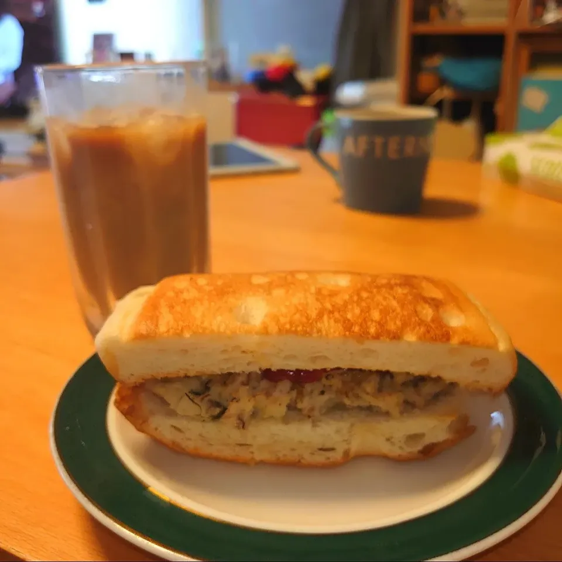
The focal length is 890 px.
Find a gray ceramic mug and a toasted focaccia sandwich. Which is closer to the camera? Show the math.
Gray ceramic mug: pixel (381, 156), depth: about 61.9 cm
Toasted focaccia sandwich: pixel (303, 365), depth: about 35.1 cm
Depths: 35.1 < 61.9
Closer to the camera: toasted focaccia sandwich
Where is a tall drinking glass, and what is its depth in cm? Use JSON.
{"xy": [128, 174], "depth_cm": 43.0}
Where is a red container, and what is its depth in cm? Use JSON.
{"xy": [277, 117], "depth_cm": 179.8}
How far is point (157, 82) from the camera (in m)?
0.439
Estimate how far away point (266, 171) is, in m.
0.806
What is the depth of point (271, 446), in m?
0.357
